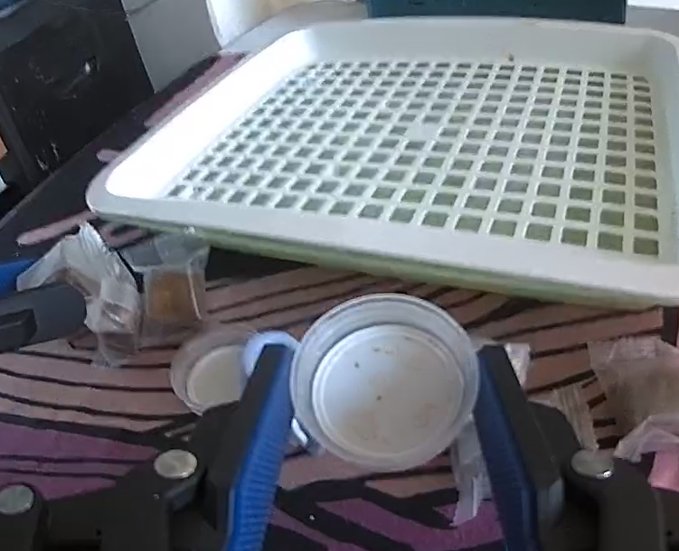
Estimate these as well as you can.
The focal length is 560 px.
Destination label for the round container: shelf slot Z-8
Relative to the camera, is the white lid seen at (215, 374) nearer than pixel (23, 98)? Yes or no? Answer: yes
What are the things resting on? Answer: They are on a surface with a pink, purple and black striped pattern.
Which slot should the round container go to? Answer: The round container should go to slot Z-8.
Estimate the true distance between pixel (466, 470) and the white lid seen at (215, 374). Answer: approx. 107 mm
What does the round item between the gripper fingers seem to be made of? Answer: Clear plastic
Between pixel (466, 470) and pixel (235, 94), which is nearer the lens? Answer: pixel (466, 470)
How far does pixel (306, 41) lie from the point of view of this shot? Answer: approx. 426 mm
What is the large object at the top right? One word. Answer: Tray
